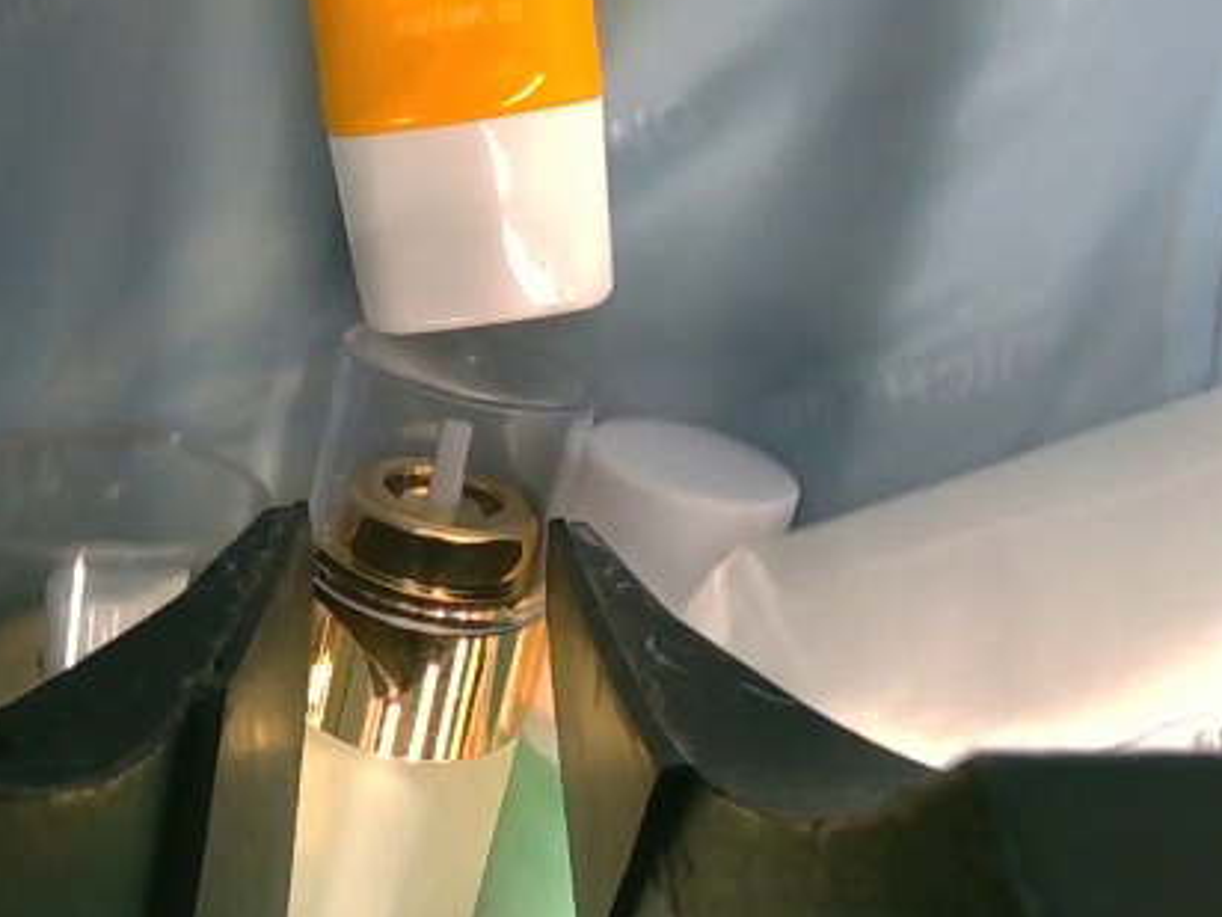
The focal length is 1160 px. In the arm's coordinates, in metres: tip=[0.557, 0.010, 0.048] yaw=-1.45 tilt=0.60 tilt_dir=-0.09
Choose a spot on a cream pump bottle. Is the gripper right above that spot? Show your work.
Cream pump bottle: pixel (455, 431)
Where the gripper would land: (440, 540)
Offset right in the image ≈ 0.003 m
Offset up in the image ≈ 0.014 m
Image right, in the arm's axes = (cos(yaw), sin(yaw)) = (cos(-1.45), sin(-1.45)) = (0.121, -0.993)
Image up, in the arm's axes = (-sin(yaw), cos(yaw)) = (0.993, 0.121)
Move = offset right × image right + offset up × image up = 0.003 × (0.121, -0.993) + 0.014 × (0.993, 0.121) = (0.014, -0.001) m
Target = tip + move = (0.557, 0.010) + (0.014, -0.001) = (0.571, 0.009) m
Distance to move = √(0.014² + (-0.001)²) = 0.014 m
Lined up (within 0.02 m)? 0.014 < 0.02, so yes
